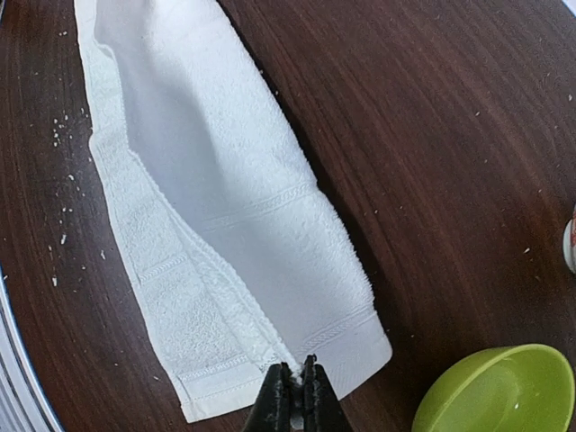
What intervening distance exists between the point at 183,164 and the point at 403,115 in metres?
0.149

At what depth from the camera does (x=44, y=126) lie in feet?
0.645

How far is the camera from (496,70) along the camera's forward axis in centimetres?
19.8

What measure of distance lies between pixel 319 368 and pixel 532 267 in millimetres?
187

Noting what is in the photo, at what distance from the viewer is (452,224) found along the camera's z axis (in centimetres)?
17.8

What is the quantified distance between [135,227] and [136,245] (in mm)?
12

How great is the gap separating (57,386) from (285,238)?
217mm

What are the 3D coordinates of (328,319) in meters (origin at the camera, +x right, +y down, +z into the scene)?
(0.021, 0.060, 0.165)

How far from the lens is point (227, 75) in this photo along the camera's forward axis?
19.3cm

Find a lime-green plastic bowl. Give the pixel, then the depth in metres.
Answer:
(499,391), 0.149 metres

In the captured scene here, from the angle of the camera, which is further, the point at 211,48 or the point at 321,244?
the point at 211,48

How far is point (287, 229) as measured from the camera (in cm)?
17.6

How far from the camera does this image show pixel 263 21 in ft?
0.675

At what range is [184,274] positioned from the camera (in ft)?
0.561

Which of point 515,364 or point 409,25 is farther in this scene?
point 409,25

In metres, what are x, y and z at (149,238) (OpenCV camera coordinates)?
(-0.089, 0.016, 0.177)

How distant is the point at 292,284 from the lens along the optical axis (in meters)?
0.169
